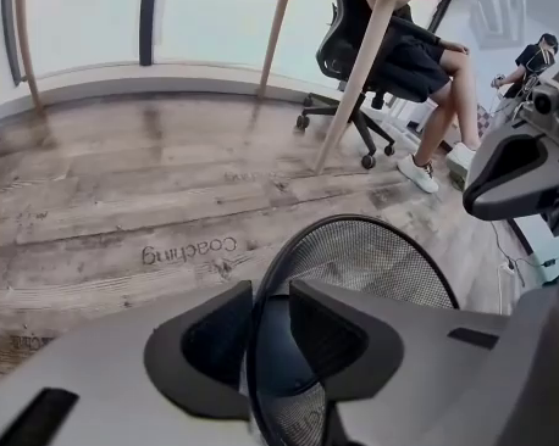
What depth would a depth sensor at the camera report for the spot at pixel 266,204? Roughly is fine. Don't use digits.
fifty-one centimetres
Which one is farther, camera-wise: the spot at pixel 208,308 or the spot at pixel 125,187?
the spot at pixel 125,187
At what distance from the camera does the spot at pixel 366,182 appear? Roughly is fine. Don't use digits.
seventy-six centimetres
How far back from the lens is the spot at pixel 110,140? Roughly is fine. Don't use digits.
forty-three centimetres
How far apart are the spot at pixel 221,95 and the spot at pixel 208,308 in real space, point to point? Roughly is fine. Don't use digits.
one hundred nine centimetres
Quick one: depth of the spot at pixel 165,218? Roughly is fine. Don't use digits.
thirty-eight centimetres
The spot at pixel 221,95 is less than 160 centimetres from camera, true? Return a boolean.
true
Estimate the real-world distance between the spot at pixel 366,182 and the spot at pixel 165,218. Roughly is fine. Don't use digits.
seventy-seven centimetres
